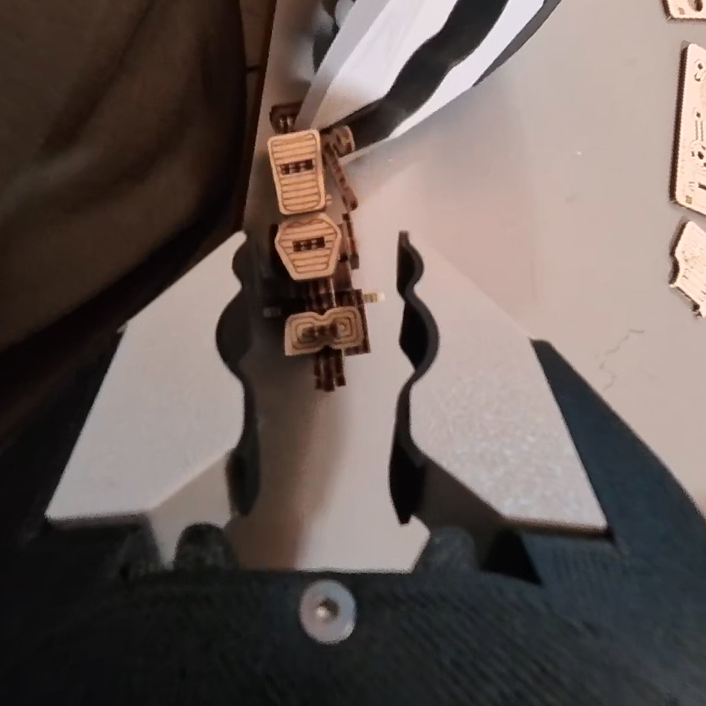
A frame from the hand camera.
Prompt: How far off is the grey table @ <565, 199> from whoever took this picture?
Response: Roughly 21.3 centimetres.

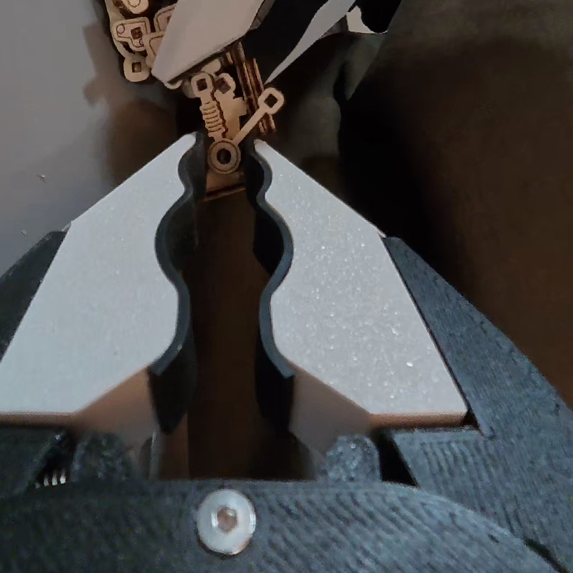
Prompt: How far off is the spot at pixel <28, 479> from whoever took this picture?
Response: Roughly 6.0 centimetres.

